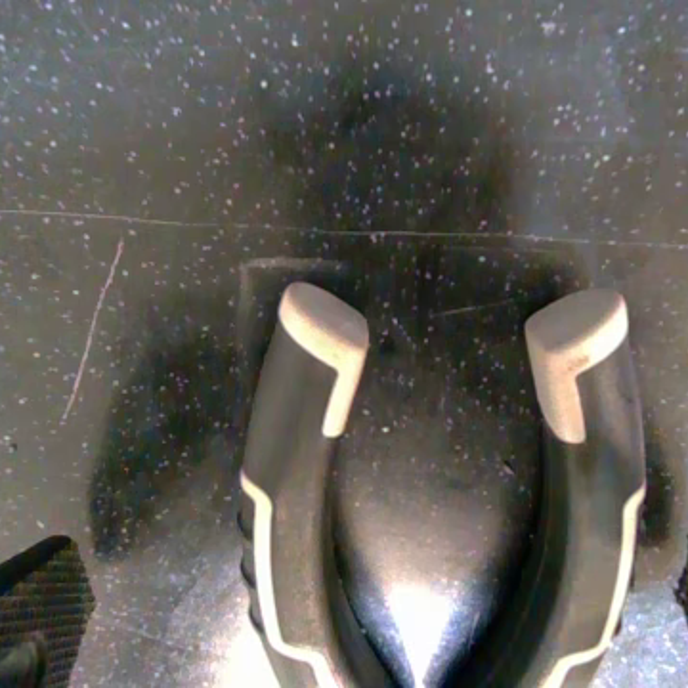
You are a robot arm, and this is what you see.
Query: What two moves in the plane at right angles to the fingers would put the TCP in line with the pliers seen at (299, 440) (centimetres)?
Result: 0.9 centimetres left / 2.9 centimetres up
